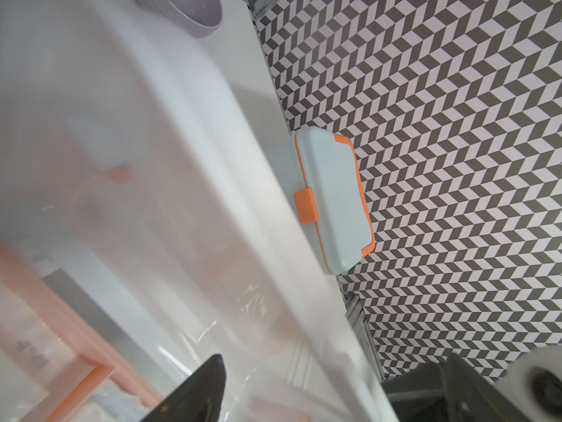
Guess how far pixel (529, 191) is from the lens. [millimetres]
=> Approx. 376mm
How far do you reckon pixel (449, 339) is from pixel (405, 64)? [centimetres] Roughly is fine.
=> Approx. 62cm
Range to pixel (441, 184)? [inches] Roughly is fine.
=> Approx. 18in
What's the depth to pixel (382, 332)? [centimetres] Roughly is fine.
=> Approx. 64cm
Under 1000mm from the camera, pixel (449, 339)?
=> Yes
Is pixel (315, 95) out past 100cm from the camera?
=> No
